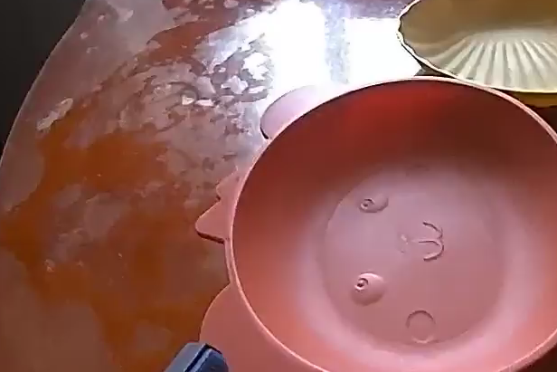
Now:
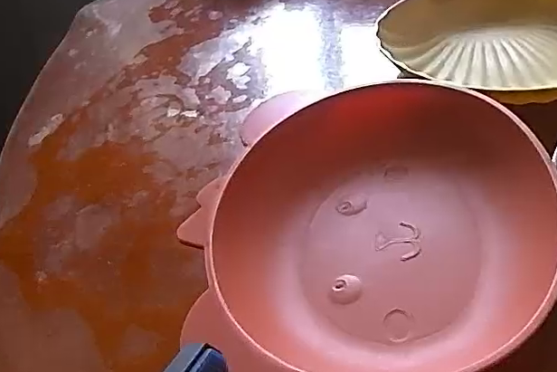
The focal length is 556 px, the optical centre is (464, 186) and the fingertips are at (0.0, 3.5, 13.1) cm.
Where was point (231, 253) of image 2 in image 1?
[251, 248]
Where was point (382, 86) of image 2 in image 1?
[406, 82]
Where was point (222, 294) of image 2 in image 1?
[244, 290]
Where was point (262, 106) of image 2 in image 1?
[283, 98]
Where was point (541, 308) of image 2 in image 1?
out of view
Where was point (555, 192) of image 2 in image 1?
out of view
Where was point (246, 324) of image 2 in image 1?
[268, 322]
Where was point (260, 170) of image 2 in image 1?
[281, 163]
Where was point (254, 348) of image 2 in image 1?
[278, 347]
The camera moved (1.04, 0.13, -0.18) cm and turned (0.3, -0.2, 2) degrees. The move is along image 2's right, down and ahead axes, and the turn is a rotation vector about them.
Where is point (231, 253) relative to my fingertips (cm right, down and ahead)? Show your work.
Same point in image 1: (251, 248)
Lens distortion: too large to triangulate
Depth by eye ≈ 19.1 cm
Right of the camera ≈ -8.6 cm
Down from the camera ≈ 2.5 cm
From the fingertips = (right, down, depth) - fingertips = (-8.6, 2.5, 19.1) - (0.0, 3.5, 13.1) = (-8.6, -1.0, 6.0) cm
Between the fingers? no
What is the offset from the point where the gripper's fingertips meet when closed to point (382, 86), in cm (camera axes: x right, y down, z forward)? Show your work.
Same point in image 1: (406, 82)
Lens distortion: small
Corrected for the turn = (406, 82) rotated by (-0.3, 0.2, -2) degrees = (404, 87)
Disparity in x = 404 - 382 = 22 px
Pixels from centre = 404 - 464 = -60 px
Depth = (focal length · move right - pixels from centre · move ahead) / disparity = (556 · 1.04 - (-60) · (-0.18)) / 22 = (578.24 - 10.8) / 22 = 567.44 / 22 = 25.8 cm
Right of the camera = (x - centre x) · depth / focal length = (382 - 464) · 25.8 / 556 = -3.8 cm
Down from the camera = (y - centre y) · depth / focal length = (86 - 186) · 25.8 / 556 = -4.6 cm
From the fingertips = (right, down, depth) - fingertips = (-3.8, -4.6, 25.8) - (0.0, 3.5, 13.1) = (-3.8, -8.1, 12.7) cm
Between the fingers? no
